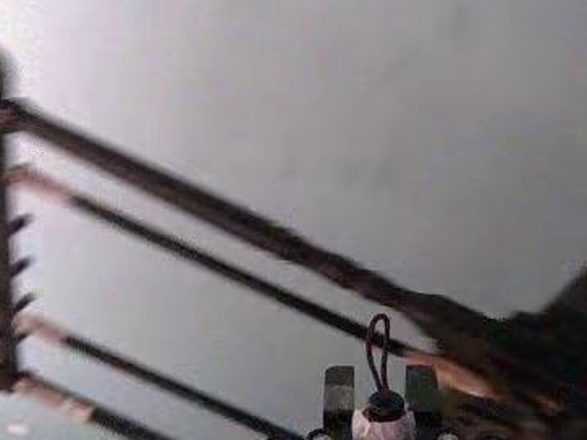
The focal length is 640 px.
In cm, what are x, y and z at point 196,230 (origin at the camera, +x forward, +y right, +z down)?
(54.5, -8.0, 0.8)

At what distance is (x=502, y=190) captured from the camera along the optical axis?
41.5 centimetres

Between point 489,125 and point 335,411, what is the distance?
27.7 centimetres

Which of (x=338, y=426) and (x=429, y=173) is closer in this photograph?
(x=338, y=426)

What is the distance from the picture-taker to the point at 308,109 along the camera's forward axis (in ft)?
1.368

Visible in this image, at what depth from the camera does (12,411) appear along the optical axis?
3.155 feet

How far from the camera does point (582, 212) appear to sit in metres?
0.405

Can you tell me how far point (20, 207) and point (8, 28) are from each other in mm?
201

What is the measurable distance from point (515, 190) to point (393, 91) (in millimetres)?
107

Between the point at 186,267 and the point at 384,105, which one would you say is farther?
the point at 186,267

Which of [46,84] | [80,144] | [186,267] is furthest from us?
[186,267]

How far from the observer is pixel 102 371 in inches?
31.13

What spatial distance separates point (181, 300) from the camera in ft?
2.060

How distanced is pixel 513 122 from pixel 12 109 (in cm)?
27.1

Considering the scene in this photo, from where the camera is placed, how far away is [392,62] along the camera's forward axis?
37.2 cm

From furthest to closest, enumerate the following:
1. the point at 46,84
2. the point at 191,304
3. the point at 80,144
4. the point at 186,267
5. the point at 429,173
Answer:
the point at 191,304 > the point at 186,267 > the point at 46,84 > the point at 429,173 > the point at 80,144

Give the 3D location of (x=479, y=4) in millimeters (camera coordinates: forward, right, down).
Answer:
(330, 100, -117)

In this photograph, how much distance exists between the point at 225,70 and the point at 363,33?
99 mm

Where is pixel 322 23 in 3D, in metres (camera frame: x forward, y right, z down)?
(0.368, 0.017, -0.116)

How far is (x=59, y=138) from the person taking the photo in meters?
0.261

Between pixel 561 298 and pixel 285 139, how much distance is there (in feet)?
0.767

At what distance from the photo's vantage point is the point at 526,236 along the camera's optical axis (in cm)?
43.7

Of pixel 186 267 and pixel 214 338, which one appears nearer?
pixel 186 267
